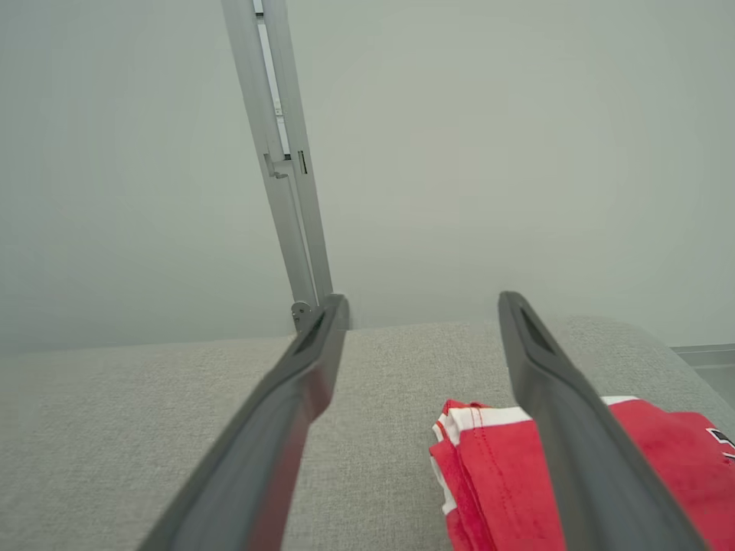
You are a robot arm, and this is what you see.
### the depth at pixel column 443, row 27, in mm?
503

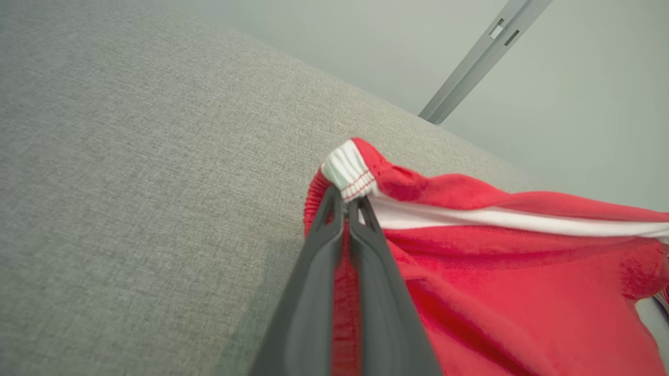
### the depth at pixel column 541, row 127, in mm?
655

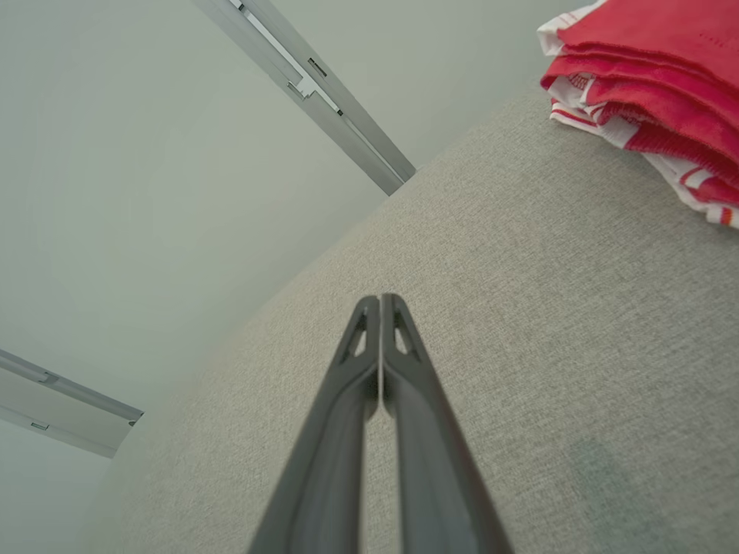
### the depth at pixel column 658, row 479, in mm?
127

